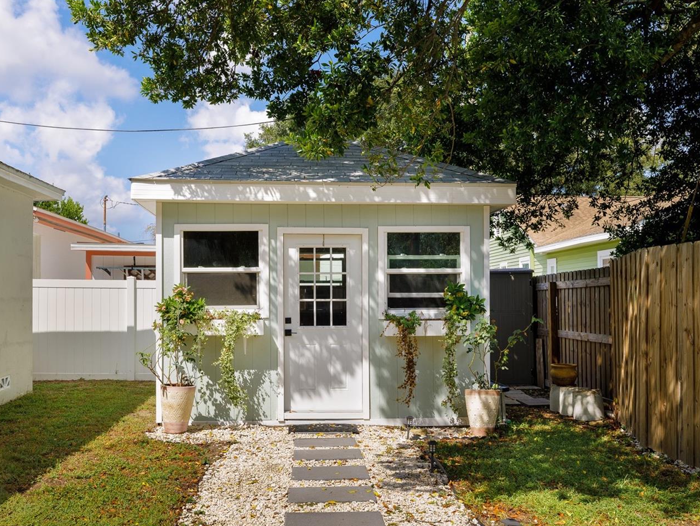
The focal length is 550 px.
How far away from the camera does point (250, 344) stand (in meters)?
6.04

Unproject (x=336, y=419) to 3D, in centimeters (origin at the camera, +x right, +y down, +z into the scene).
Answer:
(-16, 177, 616)

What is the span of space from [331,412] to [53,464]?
2.83 m

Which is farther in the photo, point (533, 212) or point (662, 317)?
point (533, 212)

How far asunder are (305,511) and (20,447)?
3.02 m

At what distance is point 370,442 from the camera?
5.45m

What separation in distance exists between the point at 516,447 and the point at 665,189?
455 cm

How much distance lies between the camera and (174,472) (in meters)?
4.39

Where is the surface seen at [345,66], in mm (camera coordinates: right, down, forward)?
(-44, -1631, 4620)

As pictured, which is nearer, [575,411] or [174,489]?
[174,489]

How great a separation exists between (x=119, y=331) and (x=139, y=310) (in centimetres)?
46

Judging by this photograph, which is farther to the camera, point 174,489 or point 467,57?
point 467,57

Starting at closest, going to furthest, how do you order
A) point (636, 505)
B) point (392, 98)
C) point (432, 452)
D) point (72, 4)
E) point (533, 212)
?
point (636, 505), point (432, 452), point (72, 4), point (392, 98), point (533, 212)

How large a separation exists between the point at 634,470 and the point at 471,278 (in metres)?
2.50

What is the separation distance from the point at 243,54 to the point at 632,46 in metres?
4.36

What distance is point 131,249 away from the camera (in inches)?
489

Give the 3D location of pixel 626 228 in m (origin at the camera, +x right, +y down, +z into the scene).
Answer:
(4.67, -0.59, 9.47)

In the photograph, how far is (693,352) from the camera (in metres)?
4.47

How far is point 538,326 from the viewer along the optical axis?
912 centimetres

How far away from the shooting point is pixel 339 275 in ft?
20.6

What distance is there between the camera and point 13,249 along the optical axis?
7.31 meters

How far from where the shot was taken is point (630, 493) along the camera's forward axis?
4024mm

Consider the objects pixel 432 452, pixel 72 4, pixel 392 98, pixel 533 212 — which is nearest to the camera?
pixel 432 452
